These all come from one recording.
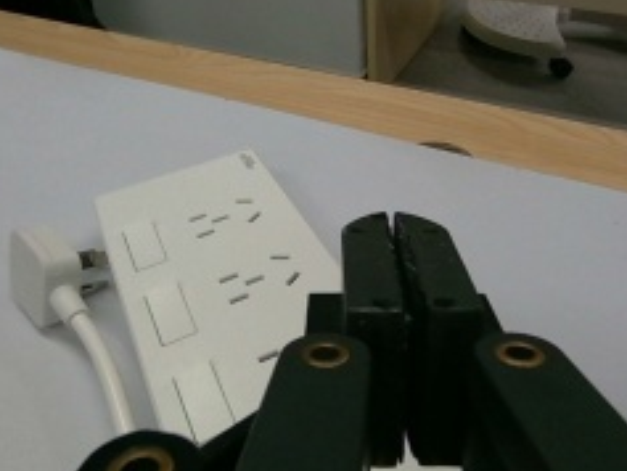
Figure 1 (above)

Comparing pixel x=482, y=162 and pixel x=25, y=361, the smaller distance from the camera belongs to pixel x=25, y=361.
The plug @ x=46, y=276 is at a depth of 23.8 cm.
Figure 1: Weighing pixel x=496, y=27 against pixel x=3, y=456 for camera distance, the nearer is pixel x=3, y=456.
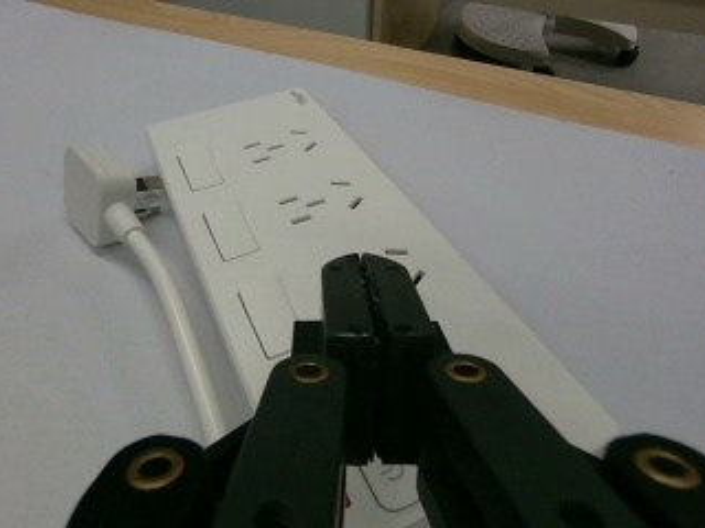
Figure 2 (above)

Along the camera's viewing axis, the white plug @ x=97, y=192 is 18.1 cm out.
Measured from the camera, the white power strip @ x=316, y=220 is 18.0 cm away.
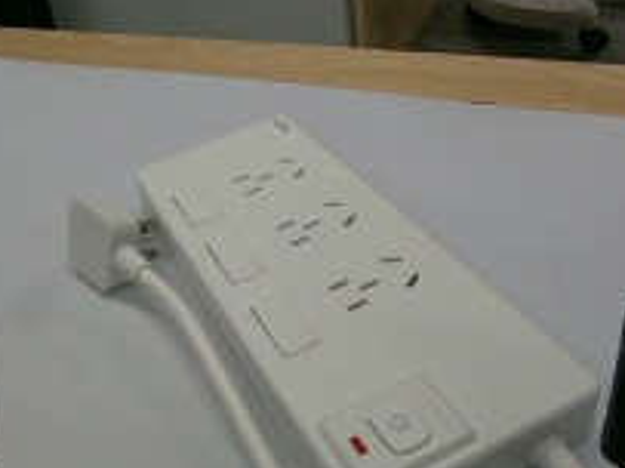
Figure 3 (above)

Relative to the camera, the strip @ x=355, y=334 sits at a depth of 23.0 cm.
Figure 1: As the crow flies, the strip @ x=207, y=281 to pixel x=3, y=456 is 9.5 cm.
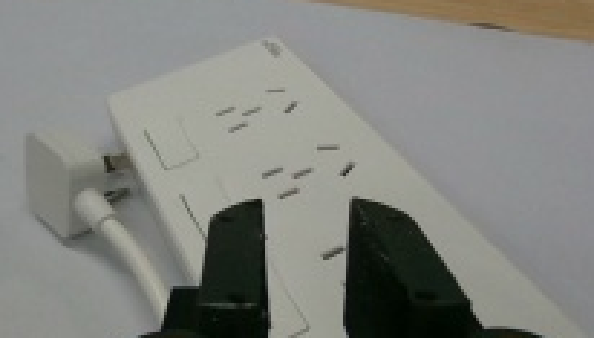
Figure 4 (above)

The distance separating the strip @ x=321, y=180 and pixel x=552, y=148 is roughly 10.1 cm.
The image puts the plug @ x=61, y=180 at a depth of 22.7 cm.
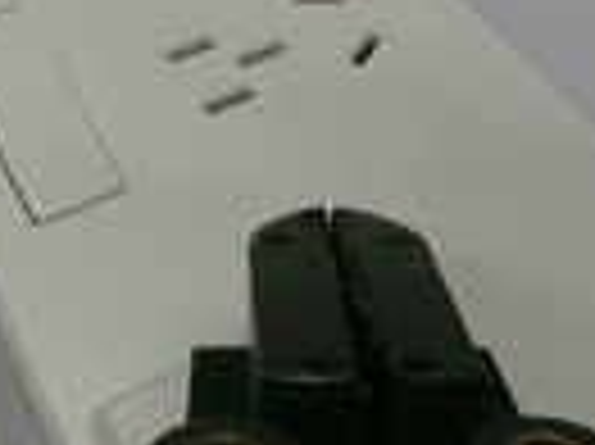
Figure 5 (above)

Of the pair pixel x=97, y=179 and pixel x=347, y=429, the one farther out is pixel x=97, y=179.
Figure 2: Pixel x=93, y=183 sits 18.2 cm from the camera.
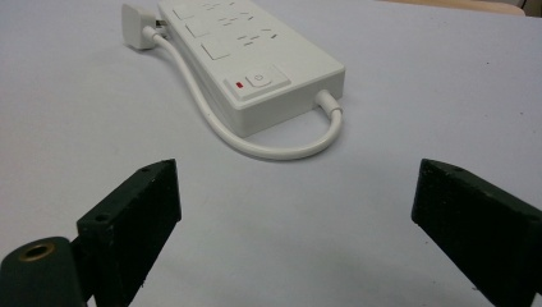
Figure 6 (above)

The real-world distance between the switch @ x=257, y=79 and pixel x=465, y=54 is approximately 19.1 cm.
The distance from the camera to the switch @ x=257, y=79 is 18.5 cm.
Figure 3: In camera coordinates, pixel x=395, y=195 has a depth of 33.1 cm.
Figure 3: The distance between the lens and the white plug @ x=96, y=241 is 28.7 cm.
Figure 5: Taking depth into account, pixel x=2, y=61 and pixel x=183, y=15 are 2.9 cm apart.
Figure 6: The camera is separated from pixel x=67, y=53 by 28.1 cm.
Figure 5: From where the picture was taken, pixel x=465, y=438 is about 7.6 cm away.
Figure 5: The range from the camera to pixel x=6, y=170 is 13.6 cm.
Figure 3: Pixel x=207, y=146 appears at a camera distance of 33.8 cm.
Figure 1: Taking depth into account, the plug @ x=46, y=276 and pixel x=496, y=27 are 166.8 cm apart.
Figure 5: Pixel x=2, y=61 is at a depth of 14.9 cm.
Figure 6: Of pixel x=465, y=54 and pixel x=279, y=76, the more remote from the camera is pixel x=465, y=54.
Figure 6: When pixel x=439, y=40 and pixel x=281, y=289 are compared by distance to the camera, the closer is pixel x=281, y=289.
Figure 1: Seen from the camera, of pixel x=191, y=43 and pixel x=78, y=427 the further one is pixel x=191, y=43.
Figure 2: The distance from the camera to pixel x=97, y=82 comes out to 30.9 cm.
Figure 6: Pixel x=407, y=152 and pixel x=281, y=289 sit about 11.1 cm from each other.
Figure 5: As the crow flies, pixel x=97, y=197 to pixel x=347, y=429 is 6.5 cm.
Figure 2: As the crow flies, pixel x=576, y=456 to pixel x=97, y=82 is 35.2 cm.
